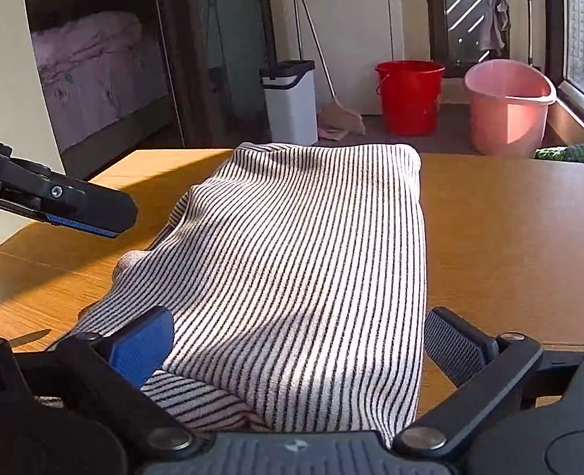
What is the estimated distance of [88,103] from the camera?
5.744ft

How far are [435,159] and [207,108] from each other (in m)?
1.370

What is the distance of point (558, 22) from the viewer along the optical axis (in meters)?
1.690

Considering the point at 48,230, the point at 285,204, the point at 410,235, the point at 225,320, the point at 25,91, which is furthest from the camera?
the point at 25,91

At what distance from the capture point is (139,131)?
215.7 cm

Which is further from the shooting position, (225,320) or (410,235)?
(410,235)

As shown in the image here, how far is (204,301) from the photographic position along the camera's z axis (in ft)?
0.689

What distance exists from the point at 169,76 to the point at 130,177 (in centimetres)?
118.5

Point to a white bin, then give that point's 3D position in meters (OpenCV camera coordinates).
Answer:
(290, 102), at (-0.007, -0.589, 1.823)

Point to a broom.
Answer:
[343, 121]

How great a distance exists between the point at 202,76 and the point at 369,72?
101.1 centimetres

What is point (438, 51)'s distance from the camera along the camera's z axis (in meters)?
2.066

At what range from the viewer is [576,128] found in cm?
143.0

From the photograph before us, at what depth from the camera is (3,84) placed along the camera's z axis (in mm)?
674

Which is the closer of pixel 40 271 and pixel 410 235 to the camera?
pixel 410 235

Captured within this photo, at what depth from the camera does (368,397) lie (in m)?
0.160

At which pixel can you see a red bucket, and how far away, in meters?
(409, 97), 1.884 meters

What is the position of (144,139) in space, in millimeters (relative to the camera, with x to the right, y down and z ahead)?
(-800, -525, 2205)

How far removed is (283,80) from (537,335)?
68.68 inches

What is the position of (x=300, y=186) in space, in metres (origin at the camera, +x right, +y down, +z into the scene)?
(0.006, -0.038, 0.319)

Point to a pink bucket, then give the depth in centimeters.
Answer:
[509,114], 152.9 centimeters
